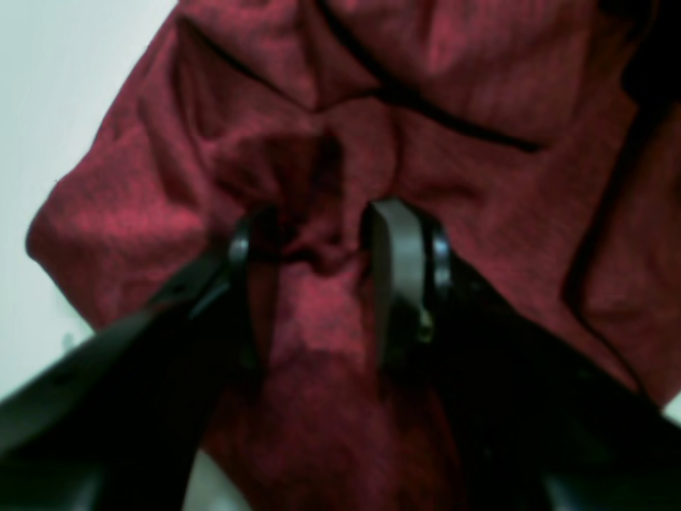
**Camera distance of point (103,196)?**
11.5 cm

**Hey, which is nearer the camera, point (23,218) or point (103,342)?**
point (103,342)

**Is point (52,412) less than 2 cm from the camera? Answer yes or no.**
no

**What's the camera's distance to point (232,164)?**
11.5 cm

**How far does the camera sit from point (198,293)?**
8.3 cm

